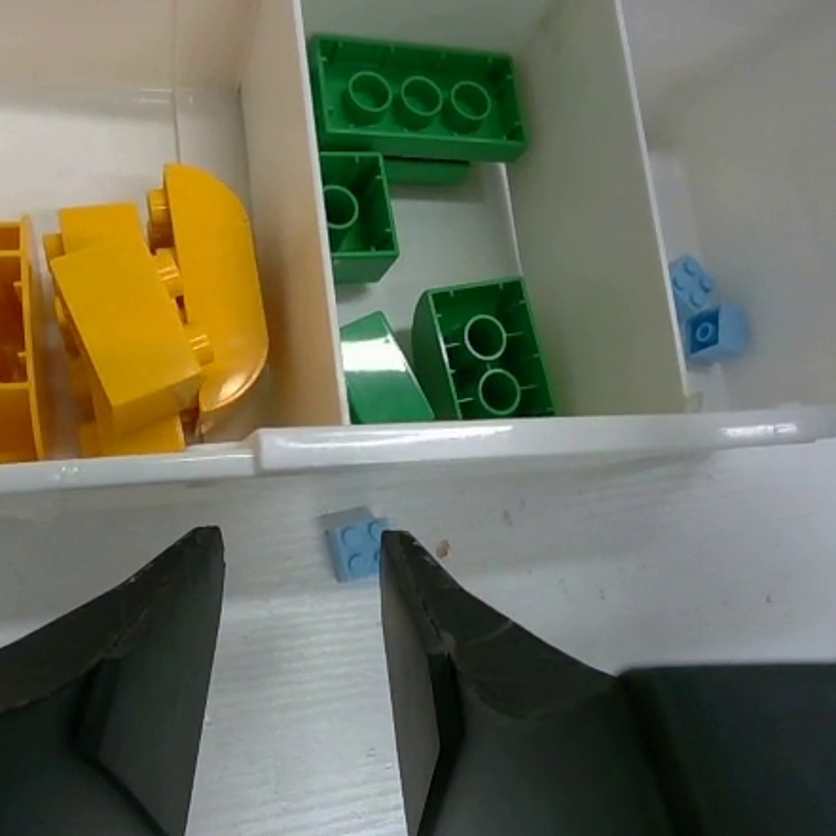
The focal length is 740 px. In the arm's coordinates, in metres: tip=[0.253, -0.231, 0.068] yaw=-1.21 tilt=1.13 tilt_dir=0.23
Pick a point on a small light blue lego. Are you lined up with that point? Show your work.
Small light blue lego: pixel (355, 531)
Spot straight below the gripper: (258, 571)
Offset right in the picture ~ 0.025 m
Offset up in the picture ~ 0.011 m
Picture right, in the arm's axes = (cos(yaw), sin(yaw)) = (cos(-1.21), sin(-1.21)) = (0.353, -0.936)
Picture up, in the arm's axes = (-sin(yaw), cos(yaw)) = (0.936, 0.353)
Move = offset right * picture right + offset up * picture up = 0.025 * (0.353, -0.936) + 0.011 * (0.936, 0.353) = (0.019, -0.020) m
New position = tip + move = (0.253, -0.231) + (0.019, -0.020) = (0.272, -0.251) m
Length of the move = sqrt(0.019**2 + (-0.020)**2) = 0.028 m
Lined up (within 0.02 m)? 0.028 >= 0.02, so no
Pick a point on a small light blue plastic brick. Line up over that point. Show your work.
Small light blue plastic brick: pixel (717, 332)
Spot straight below the gripper: (258, 571)
Offset right in the picture ~ 0.148 m
Offset up in the picture ~ 0.079 m
Picture right, in the arm's axes = (cos(yaw), sin(yaw)) = (cos(-1.21), sin(-1.21)) = (0.353, -0.936)
Picture up, in the arm's axes = (-sin(yaw), cos(yaw)) = (0.936, 0.353)
Move = offset right * picture right + offset up * picture up = 0.148 * (0.353, -0.936) + 0.079 * (0.936, 0.353) = (0.126, -0.111) m
New position = tip + move = (0.253, -0.231) + (0.126, -0.111) = (0.379, -0.342) m
Length of the move = sqrt(0.126**2 + (-0.111)**2) = 0.168 m
Already lined up (within 0.02 m)? 0.168 >= 0.02, so no
